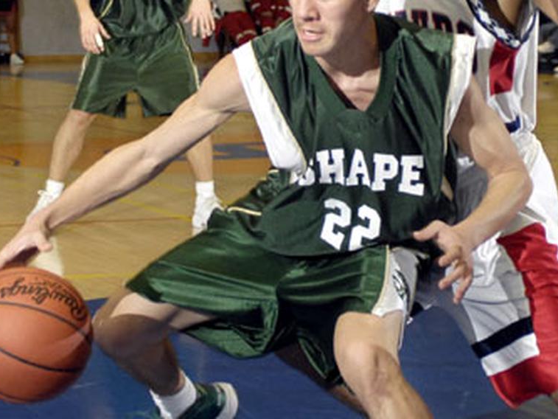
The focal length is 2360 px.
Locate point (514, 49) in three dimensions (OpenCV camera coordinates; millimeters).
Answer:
(644, -437, 6468)

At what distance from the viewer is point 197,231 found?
456 inches

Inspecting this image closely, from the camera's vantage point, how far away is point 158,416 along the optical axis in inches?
267

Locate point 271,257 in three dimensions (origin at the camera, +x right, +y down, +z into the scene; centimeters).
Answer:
(-2, 12, 612)

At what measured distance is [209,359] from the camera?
7975 millimetres

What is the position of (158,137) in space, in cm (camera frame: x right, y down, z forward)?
(-31, -18, 606)

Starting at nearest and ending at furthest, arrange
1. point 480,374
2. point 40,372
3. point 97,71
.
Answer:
point 40,372
point 480,374
point 97,71

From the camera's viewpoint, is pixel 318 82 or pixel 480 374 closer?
pixel 318 82

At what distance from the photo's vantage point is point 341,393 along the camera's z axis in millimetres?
6668

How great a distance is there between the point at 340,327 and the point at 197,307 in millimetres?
616

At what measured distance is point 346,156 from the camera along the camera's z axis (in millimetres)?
5895

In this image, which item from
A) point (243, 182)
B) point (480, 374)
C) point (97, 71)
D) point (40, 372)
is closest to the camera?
point (40, 372)

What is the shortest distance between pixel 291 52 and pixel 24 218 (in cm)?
637

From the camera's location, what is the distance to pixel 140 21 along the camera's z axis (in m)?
12.2

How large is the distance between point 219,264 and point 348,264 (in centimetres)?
43

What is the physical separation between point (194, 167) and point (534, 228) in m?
5.69

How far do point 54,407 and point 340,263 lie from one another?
4.53ft

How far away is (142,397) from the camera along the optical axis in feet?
23.6

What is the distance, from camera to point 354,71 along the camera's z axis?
19.5ft

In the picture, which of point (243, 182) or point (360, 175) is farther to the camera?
point (243, 182)

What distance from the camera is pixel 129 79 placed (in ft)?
40.3

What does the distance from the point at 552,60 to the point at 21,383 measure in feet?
92.4

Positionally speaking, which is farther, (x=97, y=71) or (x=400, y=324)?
(x=97, y=71)
